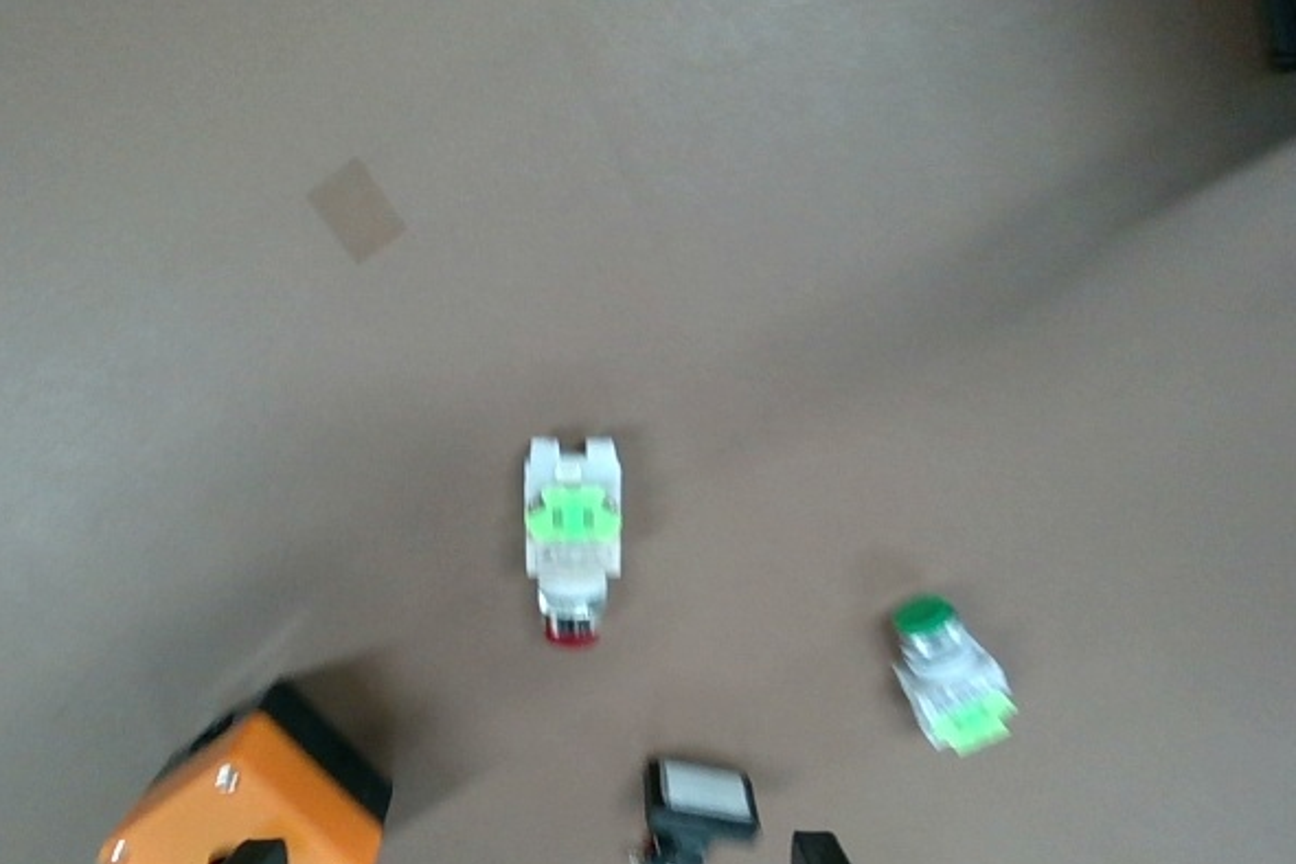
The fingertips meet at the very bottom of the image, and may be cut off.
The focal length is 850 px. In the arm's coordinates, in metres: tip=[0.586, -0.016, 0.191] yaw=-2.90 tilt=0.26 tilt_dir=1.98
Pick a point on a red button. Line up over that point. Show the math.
Red button: pixel (575, 536)
Where the gripper would land: (553, 543)
Error right in the image: about 0.009 m
Error up in the image: about 0.003 m
Image right, in the arm's axes = (cos(yaw), sin(yaw)) = (cos(-2.90), sin(-2.90)) = (-0.971, -0.239)
Image up, in the arm's axes = (-sin(yaw), cos(yaw)) = (0.239, -0.971)
Move = error right * image right + error up * image up = 0.009 * (-0.971, -0.239) + 0.003 * (0.239, -0.971) = (-0.008, -0.005) m
Goal = tip + move = (0.586, -0.016) + (-0.008, -0.005) = (0.578, -0.021) m
Distance to move = sqrt((-0.008)^2 + (-0.005)^2) = 0.009 m
Lined up before the move (within 0.02 m)? 0.009 < 0.02, so yes
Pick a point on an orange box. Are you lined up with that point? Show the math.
Orange box: pixel (248, 812)
Where the gripper would land: (553, 543)
Error right in the image: about -0.117 m
Error up in the image: about -0.089 m
Image right, in the arm's axes = (cos(yaw), sin(yaw)) = (cos(-2.90), sin(-2.90)) = (-0.971, -0.239)
Image up, in the arm's axes = (-sin(yaw), cos(yaw)) = (0.239, -0.971)
Move = error right * image right + error up * image up = -0.117 * (-0.971, -0.239) + (-0.089) * (0.239, -0.971) = (0.092, 0.114) m
Goal = tip + move = (0.586, -0.016) + (0.092, 0.114) = (0.678, 0.098) m
Distance to move = sqrt(0.092^2 + 0.114^2) = 0.146 m
Lined up (within 0.02 m)? 0.146 >= 0.02, so no
